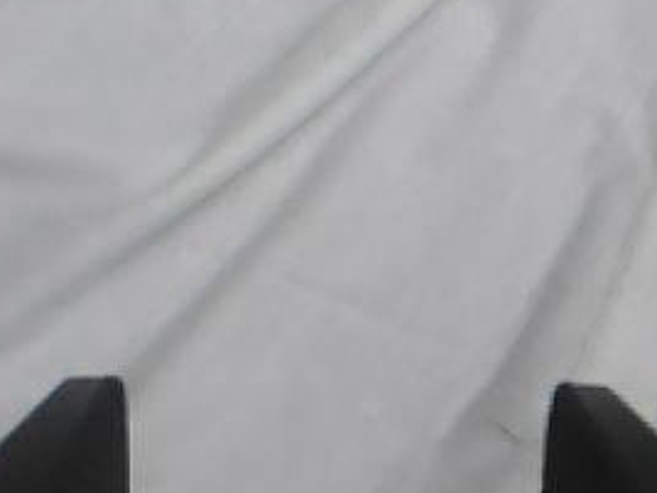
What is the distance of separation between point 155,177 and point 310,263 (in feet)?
0.159

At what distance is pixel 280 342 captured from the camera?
311 mm

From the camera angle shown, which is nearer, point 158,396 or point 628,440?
point 628,440

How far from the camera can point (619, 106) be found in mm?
306

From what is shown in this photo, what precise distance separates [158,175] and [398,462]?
97 millimetres

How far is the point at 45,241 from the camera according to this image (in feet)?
1.063

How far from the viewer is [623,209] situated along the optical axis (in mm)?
301

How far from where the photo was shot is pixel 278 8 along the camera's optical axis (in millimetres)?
324

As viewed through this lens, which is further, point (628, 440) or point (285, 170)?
point (285, 170)

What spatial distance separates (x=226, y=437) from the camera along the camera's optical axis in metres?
0.309

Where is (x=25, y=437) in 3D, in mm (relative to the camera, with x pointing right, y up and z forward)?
(-26, -16, 105)

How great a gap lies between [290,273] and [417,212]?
0.119 feet

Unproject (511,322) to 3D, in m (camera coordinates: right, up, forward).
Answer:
(0.045, -0.019, 0.302)

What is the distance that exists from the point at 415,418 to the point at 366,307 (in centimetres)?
3.0

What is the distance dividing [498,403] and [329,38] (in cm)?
10.4

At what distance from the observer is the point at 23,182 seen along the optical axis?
32.8 cm

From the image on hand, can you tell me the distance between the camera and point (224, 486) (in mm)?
307

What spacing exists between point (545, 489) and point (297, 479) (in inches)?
7.46

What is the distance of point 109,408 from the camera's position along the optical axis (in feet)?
0.368

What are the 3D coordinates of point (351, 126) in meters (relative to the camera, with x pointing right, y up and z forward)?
(0.006, 0.031, 0.315)

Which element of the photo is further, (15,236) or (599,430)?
(15,236)
